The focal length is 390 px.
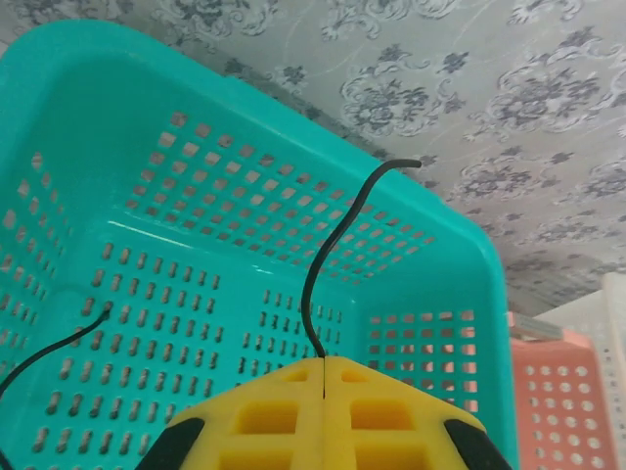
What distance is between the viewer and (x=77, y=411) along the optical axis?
0.180 metres

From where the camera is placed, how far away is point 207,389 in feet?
0.718

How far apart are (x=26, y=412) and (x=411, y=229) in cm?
21.0

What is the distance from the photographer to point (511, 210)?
0.324 metres

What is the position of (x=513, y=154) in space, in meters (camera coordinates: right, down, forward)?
(0.132, -0.055, 0.258)

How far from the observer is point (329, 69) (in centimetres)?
21.1

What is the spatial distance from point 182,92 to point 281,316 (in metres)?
0.158

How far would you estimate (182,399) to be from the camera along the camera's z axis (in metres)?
0.208

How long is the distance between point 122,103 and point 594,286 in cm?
53.3

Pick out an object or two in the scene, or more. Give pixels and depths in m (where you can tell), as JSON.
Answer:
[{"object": "teal basket", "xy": [245, 117], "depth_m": 0.158}, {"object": "black cable", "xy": [318, 265]}]

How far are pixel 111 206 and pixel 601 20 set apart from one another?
250 mm

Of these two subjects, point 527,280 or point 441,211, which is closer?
point 441,211

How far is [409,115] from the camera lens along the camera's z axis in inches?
9.29

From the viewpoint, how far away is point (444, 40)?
187 millimetres

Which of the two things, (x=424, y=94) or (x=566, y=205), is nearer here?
(x=424, y=94)

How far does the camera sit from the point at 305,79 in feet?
0.720

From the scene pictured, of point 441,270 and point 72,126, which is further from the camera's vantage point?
point 441,270

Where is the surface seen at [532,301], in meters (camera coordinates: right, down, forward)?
(0.294, 0.090, 0.521)
